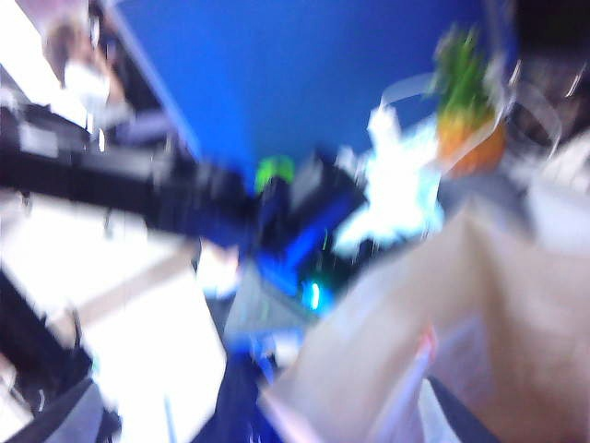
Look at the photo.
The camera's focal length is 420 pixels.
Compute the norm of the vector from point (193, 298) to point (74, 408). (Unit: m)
2.271 m
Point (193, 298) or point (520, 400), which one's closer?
point (520, 400)
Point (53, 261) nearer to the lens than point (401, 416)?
no
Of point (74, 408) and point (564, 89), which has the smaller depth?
point (74, 408)
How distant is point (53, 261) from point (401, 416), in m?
3.553 m
